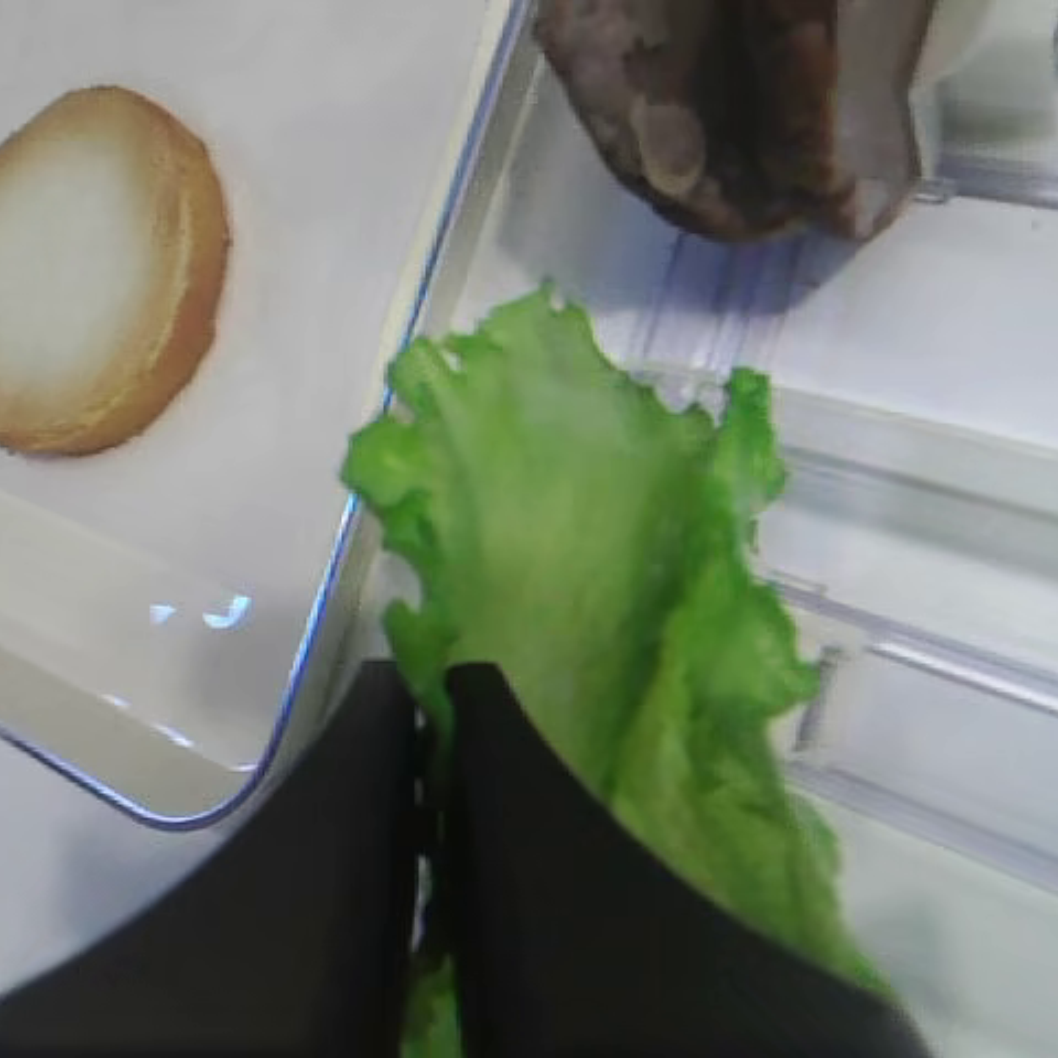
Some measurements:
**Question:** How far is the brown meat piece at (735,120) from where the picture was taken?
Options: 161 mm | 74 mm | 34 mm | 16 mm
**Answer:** 161 mm

